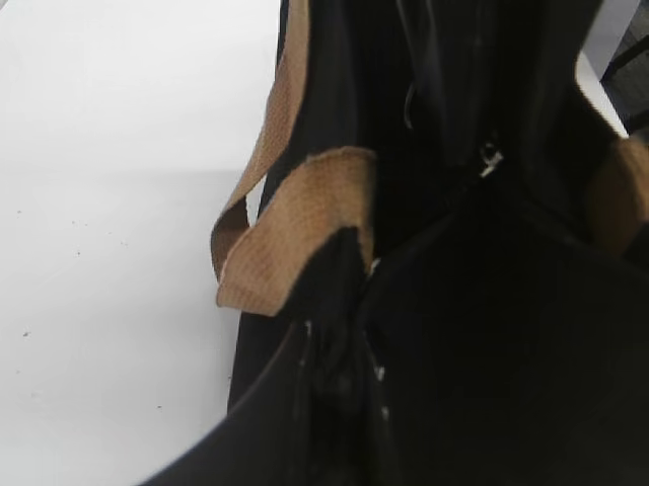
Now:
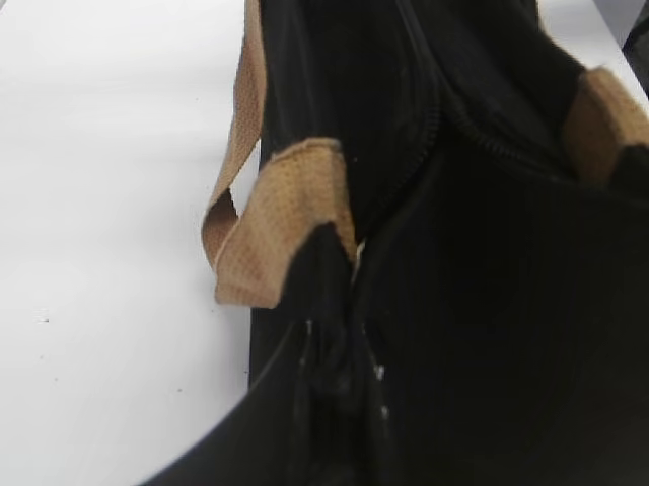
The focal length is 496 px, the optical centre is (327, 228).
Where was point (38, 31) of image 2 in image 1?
[16, 51]
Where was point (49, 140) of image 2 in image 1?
[22, 159]
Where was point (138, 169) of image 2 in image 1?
[113, 190]
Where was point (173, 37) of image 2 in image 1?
[154, 62]
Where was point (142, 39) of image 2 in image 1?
[122, 63]
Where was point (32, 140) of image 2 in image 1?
[6, 159]
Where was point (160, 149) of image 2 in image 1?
[136, 171]
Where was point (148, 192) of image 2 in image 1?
[122, 214]
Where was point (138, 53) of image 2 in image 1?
[117, 75]
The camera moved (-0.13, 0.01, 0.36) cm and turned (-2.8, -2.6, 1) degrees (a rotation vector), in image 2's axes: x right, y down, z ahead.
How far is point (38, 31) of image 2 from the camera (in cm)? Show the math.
In image 1: (16, 51)
Lens distortion: small
Without the rotation = (16, 51) rotated by (2.8, 2.6, -1) degrees = (38, 34)
Disparity in y = 34 - 31 = 3 px, too small to triangulate
Estimated depth ≈ 40.1 cm
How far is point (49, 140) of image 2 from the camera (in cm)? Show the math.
In image 1: (22, 159)
Lens distortion: small
Without the rotation = (22, 159) rotated by (2.8, 2.6, -1) degrees = (49, 141)
Disparity in y = 141 - 140 = 1 px, too small to triangulate
Estimated depth ≈ 33.6 cm
